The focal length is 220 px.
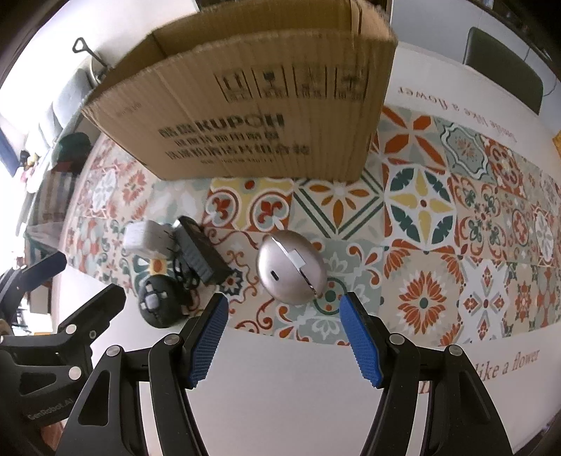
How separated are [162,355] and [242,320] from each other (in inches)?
4.98

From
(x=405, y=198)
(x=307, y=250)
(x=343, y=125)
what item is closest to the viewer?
(x=343, y=125)

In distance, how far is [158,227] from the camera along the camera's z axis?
183 mm

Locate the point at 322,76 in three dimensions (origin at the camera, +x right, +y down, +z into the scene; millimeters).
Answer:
(20, -85, 87)

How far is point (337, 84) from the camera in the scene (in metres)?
0.090

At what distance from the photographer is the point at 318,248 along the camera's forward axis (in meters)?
0.191

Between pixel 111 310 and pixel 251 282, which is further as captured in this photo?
pixel 251 282

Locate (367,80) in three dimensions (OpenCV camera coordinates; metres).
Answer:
(0.043, -0.083, 0.083)

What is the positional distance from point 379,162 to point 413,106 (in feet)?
0.446

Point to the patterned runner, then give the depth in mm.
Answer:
(438, 228), 178 mm

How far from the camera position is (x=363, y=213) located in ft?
0.633

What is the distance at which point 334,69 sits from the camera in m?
0.080

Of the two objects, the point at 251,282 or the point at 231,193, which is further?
the point at 231,193

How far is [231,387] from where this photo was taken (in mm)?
169

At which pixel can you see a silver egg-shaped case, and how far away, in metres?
[289,268], 0.160 metres

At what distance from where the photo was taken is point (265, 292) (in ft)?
0.617

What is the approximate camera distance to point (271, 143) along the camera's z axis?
15.3cm

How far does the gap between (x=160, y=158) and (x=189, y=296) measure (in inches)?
5.54

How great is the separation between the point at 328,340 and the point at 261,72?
0.199 metres
